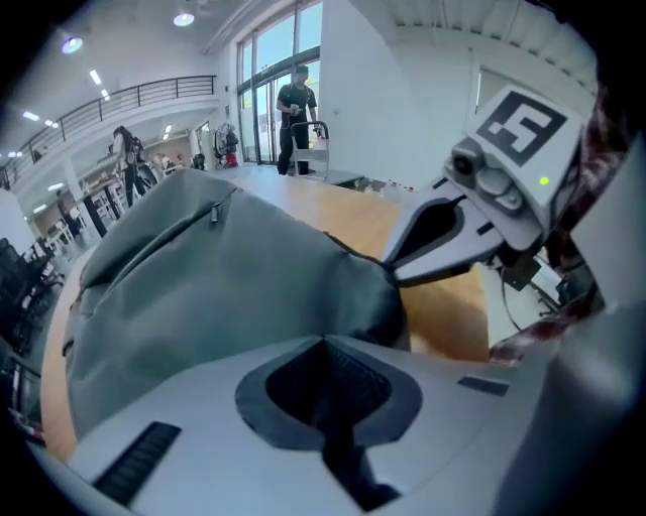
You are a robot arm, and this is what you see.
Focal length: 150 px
Operator: Is the point at (245, 158) nearer the camera than the point at (356, 151) is?
Robot: no
Operator: Who's farther from the camera here, the point at (251, 153) or the point at (288, 183)?
Robot: The farther one is the point at (251, 153).
Operator: Out of the point at (369, 250) and the point at (400, 280), which one is the farther away?
Robot: The point at (369, 250).
Operator: How far from the camera would you say the point at (410, 139) is?
Robot: Approximately 1.64 m.
Operator: Estimate the real-world distance between the point at (400, 280) and the point at (369, 250).
Robot: Roughly 0.15 m.
